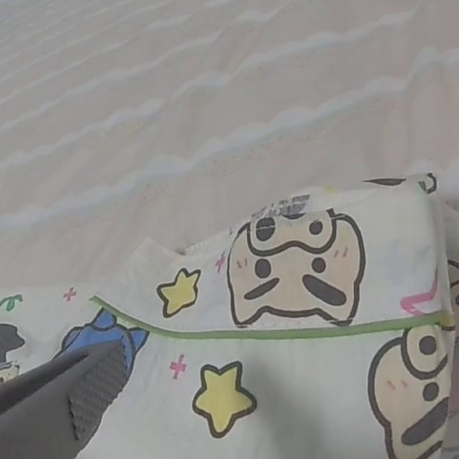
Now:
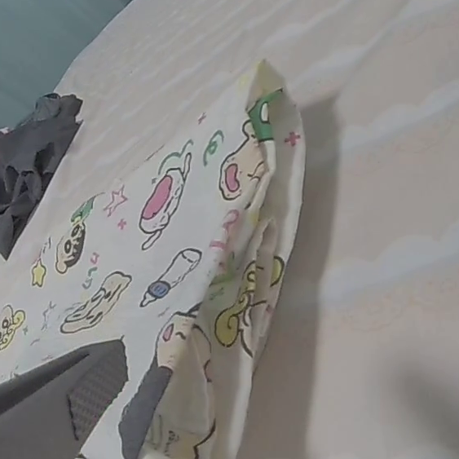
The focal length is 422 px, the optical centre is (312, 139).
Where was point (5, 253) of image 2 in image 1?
out of view
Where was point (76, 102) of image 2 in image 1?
out of view
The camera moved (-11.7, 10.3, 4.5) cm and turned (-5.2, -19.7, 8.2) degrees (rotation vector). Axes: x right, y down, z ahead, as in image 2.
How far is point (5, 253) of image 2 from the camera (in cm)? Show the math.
In image 1: out of view, so can't triangulate
Depth ≈ 54.0 cm
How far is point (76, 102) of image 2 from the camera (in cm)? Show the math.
In image 1: out of view, so can't triangulate
Depth ≈ 79.7 cm
